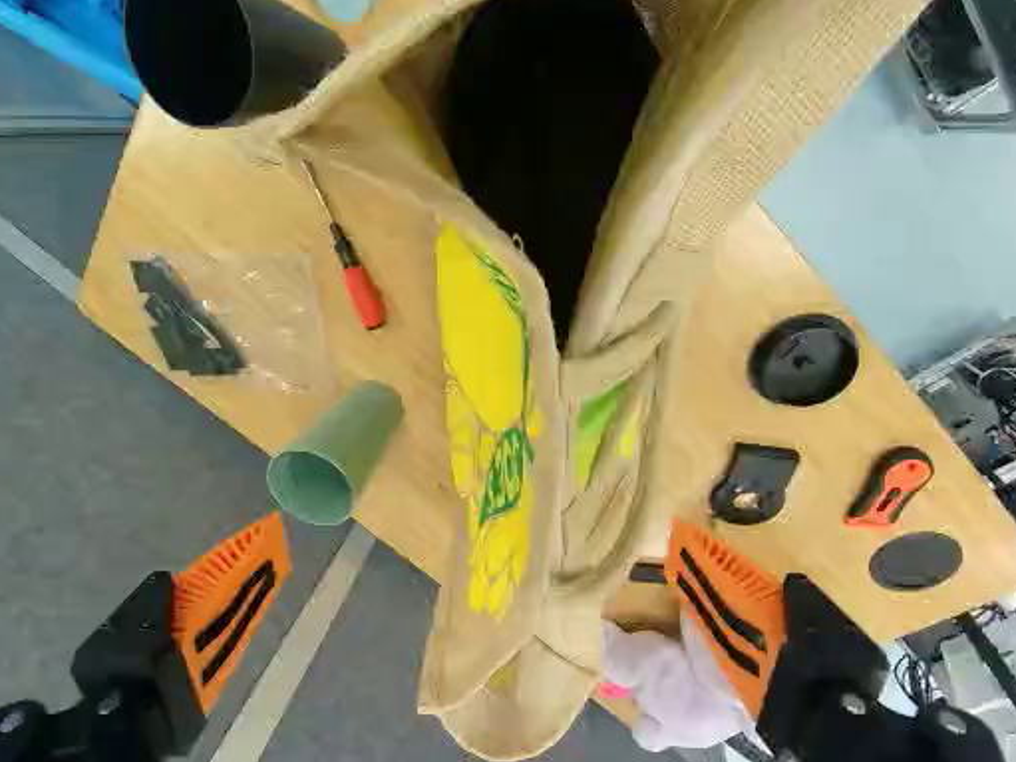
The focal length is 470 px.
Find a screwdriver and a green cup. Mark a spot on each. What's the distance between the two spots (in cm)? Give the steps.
Screwdriver: pixel (366, 301), depth ~ 50.6 cm
Green cup: pixel (319, 476), depth ~ 51.2 cm
Difference in the image plane ~ 19.5 cm
Depth difference = 51.2 - 50.6 = 0.6 cm
Straight-line distance = sqrt(difference in the image plane**2 + depth difference**2) = sqrt(19.5**2 + 0.6**2) = 19.5 cm
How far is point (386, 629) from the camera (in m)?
0.665
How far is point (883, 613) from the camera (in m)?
0.595
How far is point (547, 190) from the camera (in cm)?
42.1
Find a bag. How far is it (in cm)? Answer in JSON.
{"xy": [768, 24], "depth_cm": 14.6}
